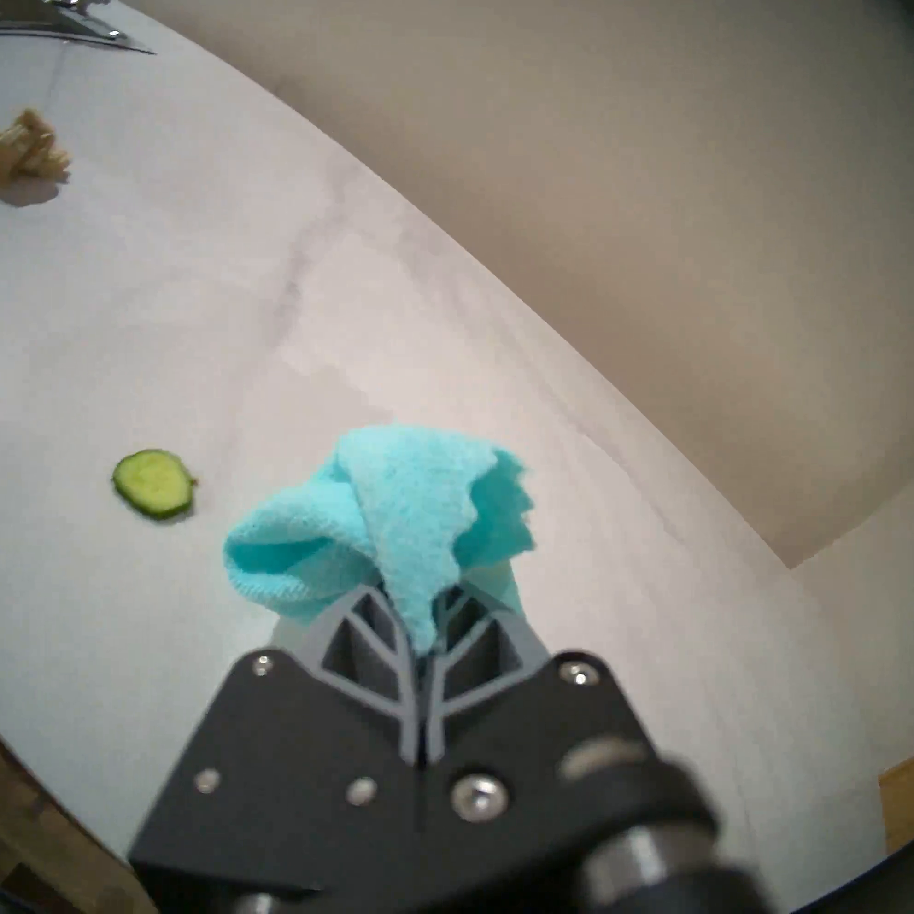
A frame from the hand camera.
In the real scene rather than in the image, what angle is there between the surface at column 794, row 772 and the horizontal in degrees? 0
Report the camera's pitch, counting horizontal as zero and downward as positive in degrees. 30
